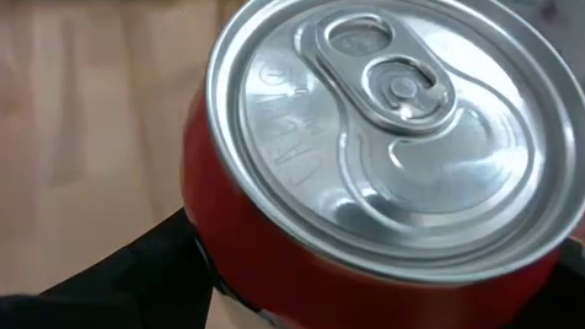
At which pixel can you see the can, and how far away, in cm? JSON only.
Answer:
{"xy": [390, 177], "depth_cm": 6.2}

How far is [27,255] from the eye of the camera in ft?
1.13

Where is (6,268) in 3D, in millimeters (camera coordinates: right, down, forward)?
(-231, 84, 337)

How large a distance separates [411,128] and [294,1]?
0.110 ft

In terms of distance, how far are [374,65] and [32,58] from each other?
498 mm

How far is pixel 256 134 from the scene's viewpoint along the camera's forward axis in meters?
0.06

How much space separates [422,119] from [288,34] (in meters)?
0.03

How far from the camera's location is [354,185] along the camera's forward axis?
6.1 centimetres

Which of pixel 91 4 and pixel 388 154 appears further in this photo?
pixel 91 4

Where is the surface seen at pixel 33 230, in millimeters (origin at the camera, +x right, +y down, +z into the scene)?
(-223, 56, 356)

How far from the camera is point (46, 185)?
1.242ft

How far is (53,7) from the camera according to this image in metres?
0.50

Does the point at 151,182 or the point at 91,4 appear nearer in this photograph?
the point at 151,182

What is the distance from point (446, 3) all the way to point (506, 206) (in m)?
0.04

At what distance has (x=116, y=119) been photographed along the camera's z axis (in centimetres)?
43.0

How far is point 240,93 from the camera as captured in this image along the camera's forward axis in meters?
0.07

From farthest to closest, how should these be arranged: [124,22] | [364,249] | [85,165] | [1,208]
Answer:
[124,22] → [85,165] → [1,208] → [364,249]

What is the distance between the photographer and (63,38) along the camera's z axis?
47.4 centimetres
